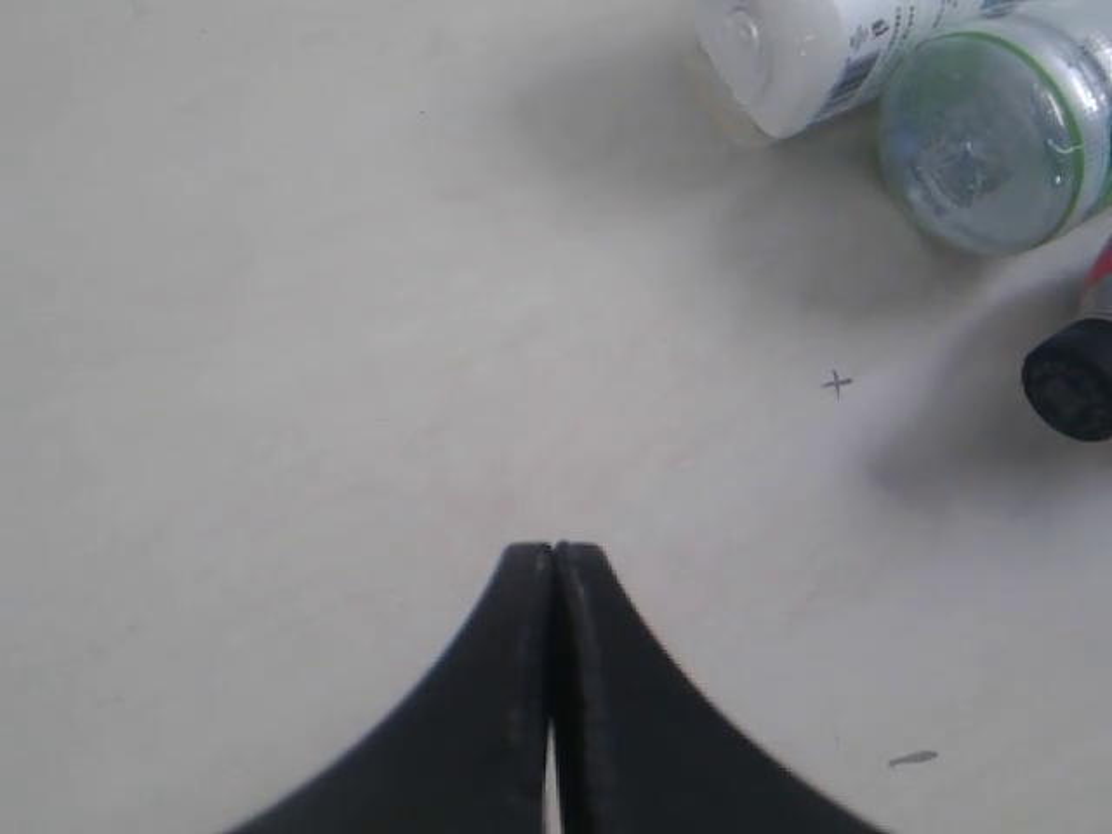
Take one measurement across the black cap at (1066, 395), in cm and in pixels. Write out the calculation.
Physical size ≈ 2.9 cm
Edge pixels: (1066, 327), (1066, 435)
Apparent size = 435 - 327 = 108 px
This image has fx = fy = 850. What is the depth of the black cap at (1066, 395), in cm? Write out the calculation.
Distance = focal length · physical size / apparent size = 850 · 2.9 / 108 = 22.8 cm
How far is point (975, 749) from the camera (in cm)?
23.1
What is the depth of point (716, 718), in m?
0.076
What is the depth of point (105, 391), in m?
0.243
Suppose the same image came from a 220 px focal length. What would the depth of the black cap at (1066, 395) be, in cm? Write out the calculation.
Distance = focal length · physical size / apparent size = 220 · 2.9 / 108 = 5.9 cm
